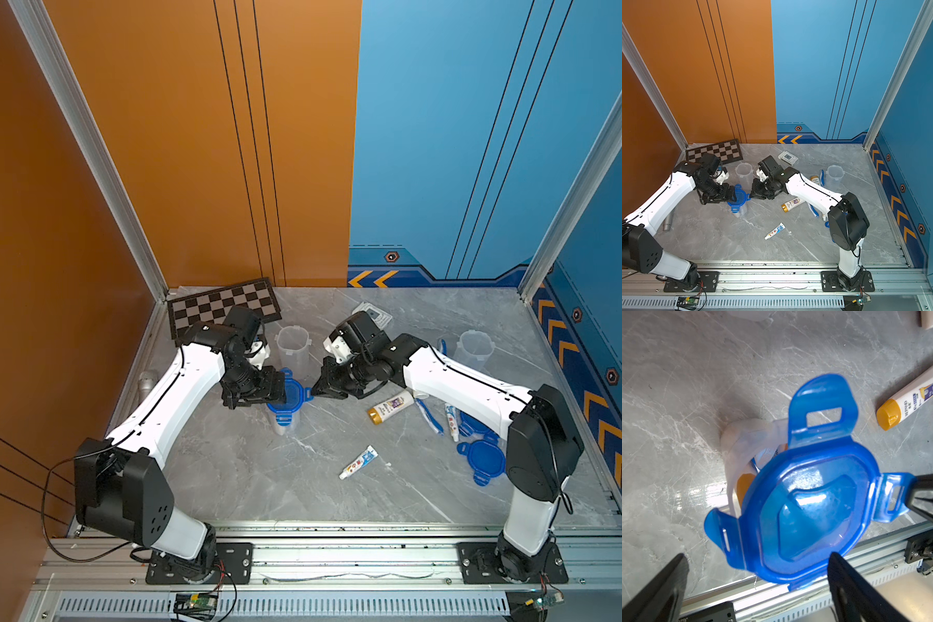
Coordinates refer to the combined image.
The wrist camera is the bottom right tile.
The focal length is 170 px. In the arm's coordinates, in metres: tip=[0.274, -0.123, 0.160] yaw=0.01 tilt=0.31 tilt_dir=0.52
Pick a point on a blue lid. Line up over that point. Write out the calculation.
Blue lid: pixel (806, 504)
Going straight down, the gripper lands at: (759, 562)
Error right in the image ≈ 0.023 m
Error up in the image ≈ 0.033 m
Image right, in the arm's axes = (cos(yaw), sin(yaw)) = (cos(0.01), sin(0.01)) = (1.000, 0.010)
Image up, in the arm's axes = (-sin(yaw), cos(yaw)) = (-0.010, 1.000)
Move = error right · image right + error up · image up = 0.023 · (1.000, 0.010) + 0.033 · (-0.010, 1.000) = (0.023, 0.033) m
New position = tip + move = (0.274, -0.123) + (0.023, 0.033) = (0.297, -0.090) m
Distance to move = √(0.023² + 0.033²) = 0.040 m
Lined up already (within 0.02 m)? 0.040 ≥ 0.02, so no
